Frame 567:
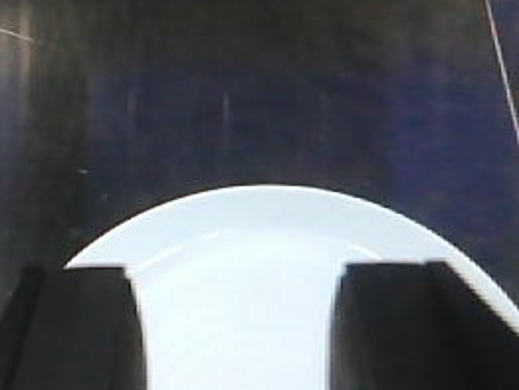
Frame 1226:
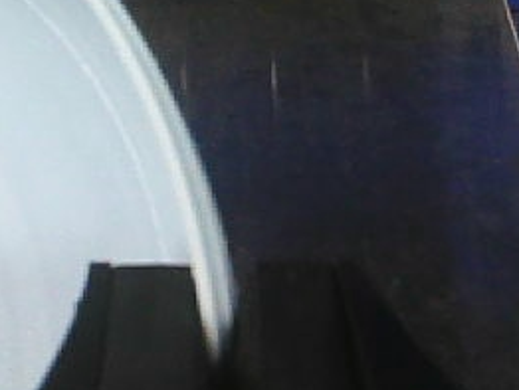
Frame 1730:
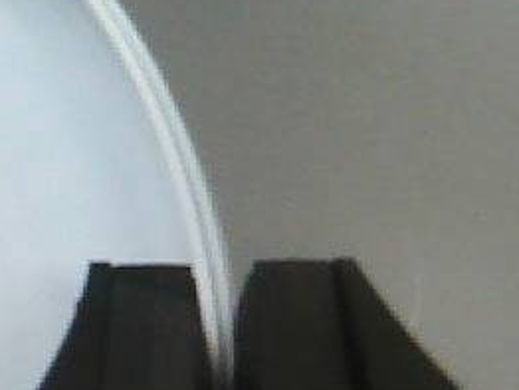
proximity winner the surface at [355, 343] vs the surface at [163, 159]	surface at [355, 343]
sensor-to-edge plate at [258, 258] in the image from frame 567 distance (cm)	36.7
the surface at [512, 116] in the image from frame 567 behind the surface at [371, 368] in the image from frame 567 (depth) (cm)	31.2
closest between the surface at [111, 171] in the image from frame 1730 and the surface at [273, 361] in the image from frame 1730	surface at [273, 361] in the image from frame 1730
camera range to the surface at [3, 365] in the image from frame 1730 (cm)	14.8
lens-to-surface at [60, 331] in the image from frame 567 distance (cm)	10.1
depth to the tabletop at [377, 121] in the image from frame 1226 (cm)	43.5
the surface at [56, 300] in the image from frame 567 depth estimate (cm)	10.6
